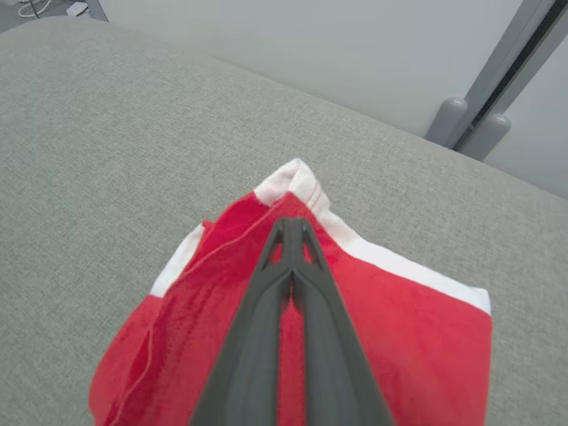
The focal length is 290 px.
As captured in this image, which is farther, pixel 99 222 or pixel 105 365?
pixel 99 222

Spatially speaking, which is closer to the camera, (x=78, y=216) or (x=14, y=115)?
(x=78, y=216)

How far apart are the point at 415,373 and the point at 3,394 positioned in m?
0.217

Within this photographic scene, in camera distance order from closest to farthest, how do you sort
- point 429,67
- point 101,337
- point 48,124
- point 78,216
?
1. point 101,337
2. point 78,216
3. point 48,124
4. point 429,67

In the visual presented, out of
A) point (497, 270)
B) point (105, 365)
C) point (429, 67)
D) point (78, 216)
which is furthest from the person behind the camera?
point (429, 67)

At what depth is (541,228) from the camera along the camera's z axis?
0.211m

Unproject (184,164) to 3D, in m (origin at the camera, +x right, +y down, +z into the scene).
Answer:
(-0.079, -0.040, 0.235)

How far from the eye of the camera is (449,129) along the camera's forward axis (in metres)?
0.490

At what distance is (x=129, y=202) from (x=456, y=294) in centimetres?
22.3

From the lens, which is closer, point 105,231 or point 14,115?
point 105,231

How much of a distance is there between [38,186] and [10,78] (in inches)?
7.16

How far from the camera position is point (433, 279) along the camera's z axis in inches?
6.16

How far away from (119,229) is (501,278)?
262 millimetres

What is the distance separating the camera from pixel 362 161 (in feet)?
0.793

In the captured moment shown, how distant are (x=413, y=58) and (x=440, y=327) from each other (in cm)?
44.7

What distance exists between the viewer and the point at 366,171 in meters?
0.235

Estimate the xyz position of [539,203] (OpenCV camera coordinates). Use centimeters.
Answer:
(21.2, -0.8, 22.8)

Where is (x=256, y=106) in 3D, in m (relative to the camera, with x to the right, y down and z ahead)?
(-0.027, -0.105, 0.281)

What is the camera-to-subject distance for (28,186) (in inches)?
8.90

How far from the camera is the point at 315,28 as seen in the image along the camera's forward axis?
50.1 cm

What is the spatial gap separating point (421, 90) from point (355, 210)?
0.379 metres

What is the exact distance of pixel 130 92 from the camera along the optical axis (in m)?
0.288

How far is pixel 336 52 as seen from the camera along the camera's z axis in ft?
1.678
